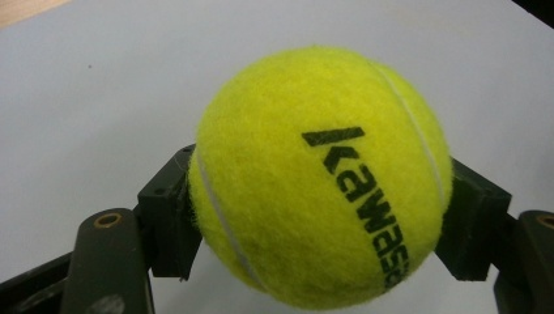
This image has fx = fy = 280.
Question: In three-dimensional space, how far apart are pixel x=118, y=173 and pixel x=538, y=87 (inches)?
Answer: Approx. 13.7 inches

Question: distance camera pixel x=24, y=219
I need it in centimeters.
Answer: Approx. 13.4 centimeters

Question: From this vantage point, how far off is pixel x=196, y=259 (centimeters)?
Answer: Approx. 14.2 centimeters

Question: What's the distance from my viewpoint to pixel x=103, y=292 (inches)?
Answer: Approx. 1.9 inches

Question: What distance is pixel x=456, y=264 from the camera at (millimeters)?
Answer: Approx. 77 millimeters

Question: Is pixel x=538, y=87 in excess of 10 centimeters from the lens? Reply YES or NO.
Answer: YES

